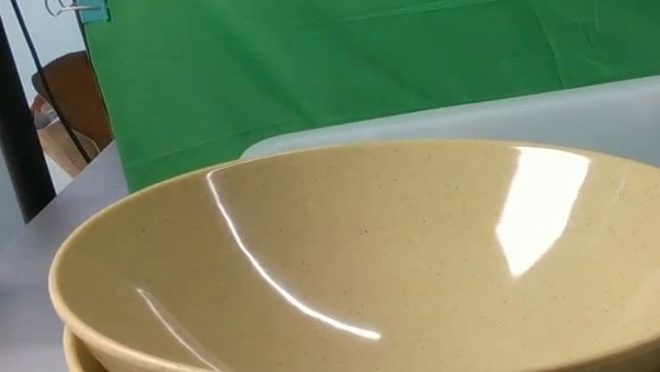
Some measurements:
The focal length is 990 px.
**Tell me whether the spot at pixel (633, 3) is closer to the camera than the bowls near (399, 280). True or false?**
False.

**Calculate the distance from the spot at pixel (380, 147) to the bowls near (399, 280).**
6.0 centimeters.

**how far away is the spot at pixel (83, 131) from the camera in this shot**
140.5 centimeters.

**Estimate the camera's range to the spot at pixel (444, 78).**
65.9 centimeters.

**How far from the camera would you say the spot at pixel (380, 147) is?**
41.5 centimeters.

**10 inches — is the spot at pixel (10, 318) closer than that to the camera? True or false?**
False.

